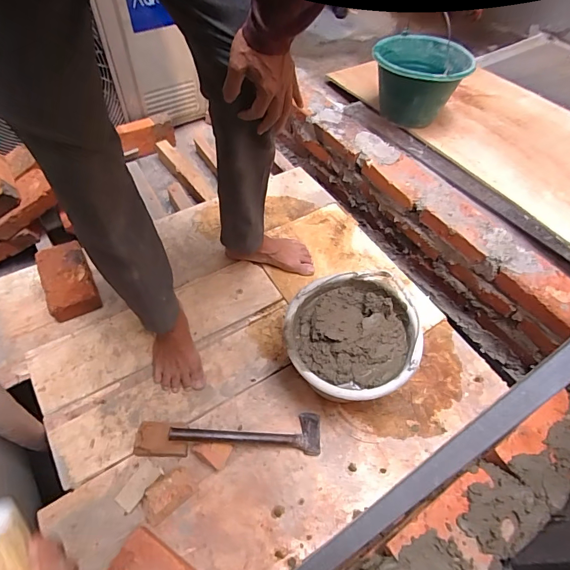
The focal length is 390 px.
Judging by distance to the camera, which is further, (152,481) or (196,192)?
(196,192)

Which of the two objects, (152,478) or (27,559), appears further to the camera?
(152,478)

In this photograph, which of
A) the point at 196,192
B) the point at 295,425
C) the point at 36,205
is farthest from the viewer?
the point at 196,192

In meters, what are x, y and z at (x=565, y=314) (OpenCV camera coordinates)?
(0.540, 0.056, 0.756)

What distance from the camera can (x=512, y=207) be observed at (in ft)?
3.108

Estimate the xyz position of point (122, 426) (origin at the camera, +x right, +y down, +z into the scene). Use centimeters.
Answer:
(-31.3, 27.3, 75.5)

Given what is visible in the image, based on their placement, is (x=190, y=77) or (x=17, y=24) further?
(x=190, y=77)

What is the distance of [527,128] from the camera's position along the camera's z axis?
112.5 centimetres

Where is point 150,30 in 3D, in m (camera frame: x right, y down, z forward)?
(-0.377, -0.712, 1.097)

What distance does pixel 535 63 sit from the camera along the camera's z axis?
4.791 feet

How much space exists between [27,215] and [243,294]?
0.558m

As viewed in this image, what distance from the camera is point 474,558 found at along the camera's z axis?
0.539 metres

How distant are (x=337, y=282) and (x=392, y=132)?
2.090 ft

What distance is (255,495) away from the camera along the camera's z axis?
0.695 metres

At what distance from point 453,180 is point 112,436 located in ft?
3.274

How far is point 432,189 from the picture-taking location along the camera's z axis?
95.6cm

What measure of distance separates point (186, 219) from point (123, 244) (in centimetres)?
52.7

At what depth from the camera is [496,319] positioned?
35.38 inches

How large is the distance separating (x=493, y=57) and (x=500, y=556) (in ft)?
5.354

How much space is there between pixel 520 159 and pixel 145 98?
1.110m

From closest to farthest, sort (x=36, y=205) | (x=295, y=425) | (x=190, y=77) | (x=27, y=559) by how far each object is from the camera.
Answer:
1. (x=27, y=559)
2. (x=295, y=425)
3. (x=36, y=205)
4. (x=190, y=77)

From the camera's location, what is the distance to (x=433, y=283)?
1.015m

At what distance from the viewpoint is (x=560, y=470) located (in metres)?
0.598
